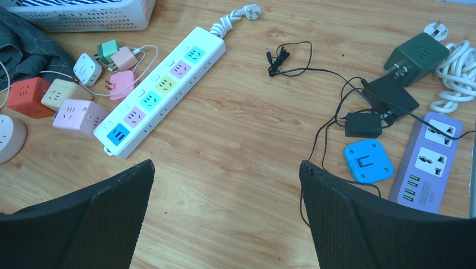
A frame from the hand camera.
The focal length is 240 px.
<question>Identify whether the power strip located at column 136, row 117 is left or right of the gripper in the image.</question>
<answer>Left</answer>
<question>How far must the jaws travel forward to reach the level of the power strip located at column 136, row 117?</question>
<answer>0.227 m</answer>
